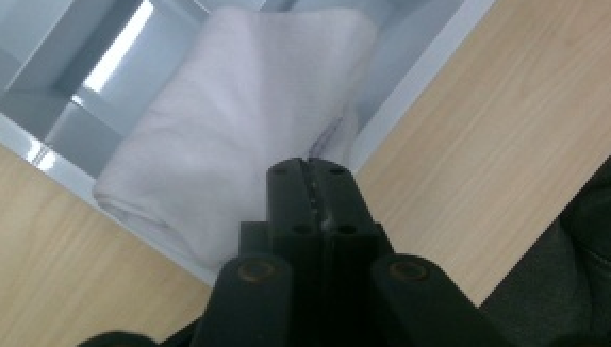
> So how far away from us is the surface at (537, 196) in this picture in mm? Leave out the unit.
295
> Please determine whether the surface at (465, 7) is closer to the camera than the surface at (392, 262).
no
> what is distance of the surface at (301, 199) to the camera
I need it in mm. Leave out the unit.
94
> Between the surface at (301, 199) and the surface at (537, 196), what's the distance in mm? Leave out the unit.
245
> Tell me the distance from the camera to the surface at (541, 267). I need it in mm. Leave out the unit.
398
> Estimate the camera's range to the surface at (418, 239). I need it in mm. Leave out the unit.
284
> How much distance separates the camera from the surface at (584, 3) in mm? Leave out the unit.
277
